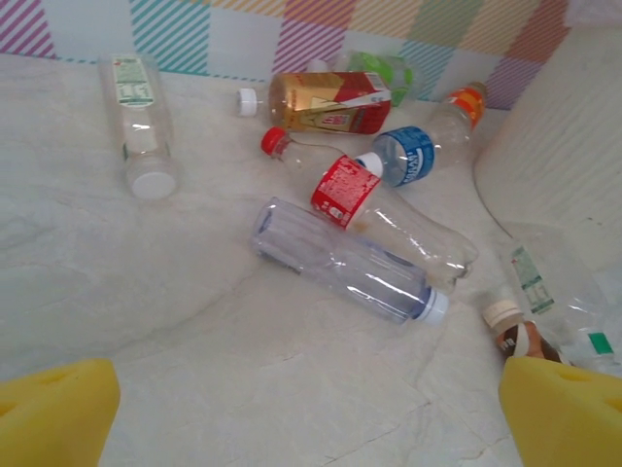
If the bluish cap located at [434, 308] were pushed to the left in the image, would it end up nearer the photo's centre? Yes
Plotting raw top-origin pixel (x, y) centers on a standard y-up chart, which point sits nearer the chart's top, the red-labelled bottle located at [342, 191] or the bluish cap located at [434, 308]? The bluish cap
